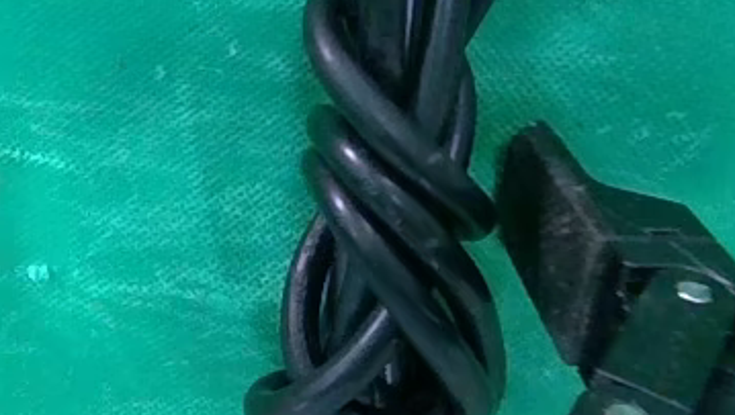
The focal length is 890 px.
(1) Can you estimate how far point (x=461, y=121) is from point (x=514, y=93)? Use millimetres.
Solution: ~16 mm
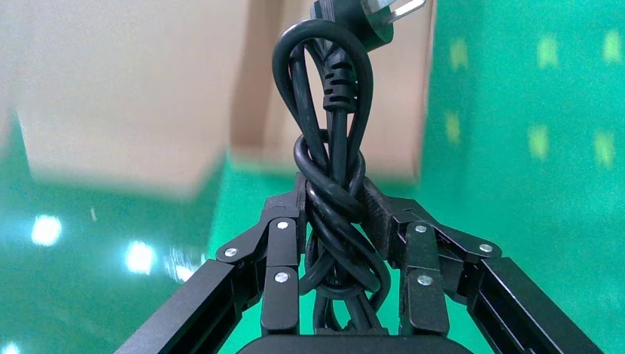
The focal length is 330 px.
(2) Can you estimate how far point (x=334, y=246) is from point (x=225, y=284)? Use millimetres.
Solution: ~50 mm
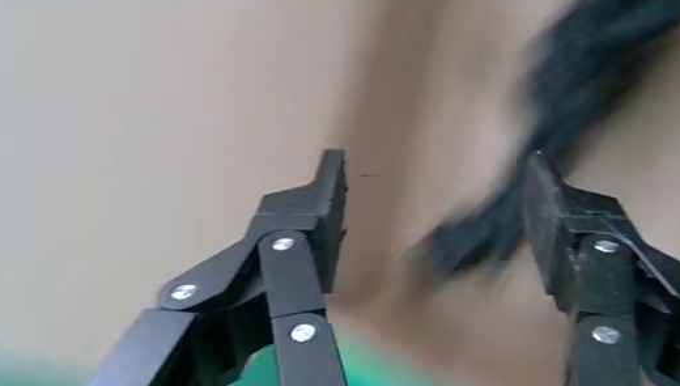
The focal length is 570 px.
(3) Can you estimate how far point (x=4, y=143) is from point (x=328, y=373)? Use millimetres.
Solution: ~285 mm
